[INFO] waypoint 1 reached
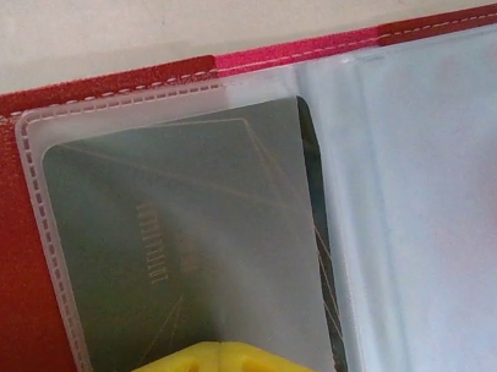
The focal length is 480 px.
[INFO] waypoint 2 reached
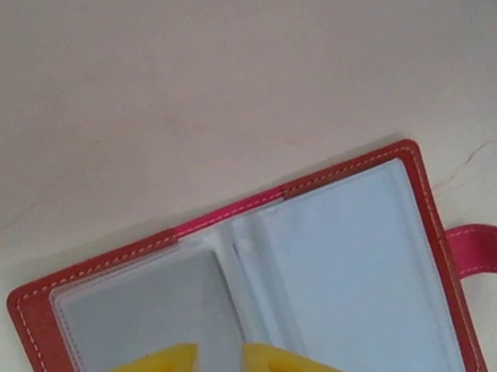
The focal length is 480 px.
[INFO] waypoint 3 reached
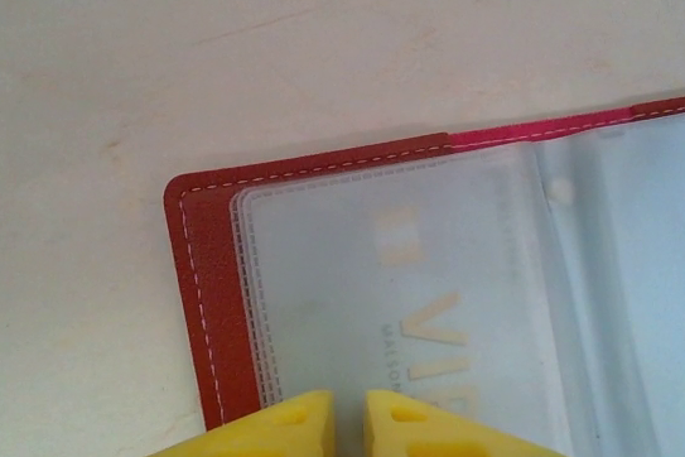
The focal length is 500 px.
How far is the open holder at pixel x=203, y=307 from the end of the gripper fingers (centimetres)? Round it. around 4 cm
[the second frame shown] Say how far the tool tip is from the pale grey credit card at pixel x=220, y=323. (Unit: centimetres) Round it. around 8 cm
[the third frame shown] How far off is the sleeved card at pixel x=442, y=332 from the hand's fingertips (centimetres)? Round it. around 3 cm
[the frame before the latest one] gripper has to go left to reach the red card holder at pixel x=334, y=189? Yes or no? no
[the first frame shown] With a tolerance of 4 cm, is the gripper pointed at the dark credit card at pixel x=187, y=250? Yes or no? yes
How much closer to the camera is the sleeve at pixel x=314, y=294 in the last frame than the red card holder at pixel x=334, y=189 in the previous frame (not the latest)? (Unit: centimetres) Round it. 8 cm
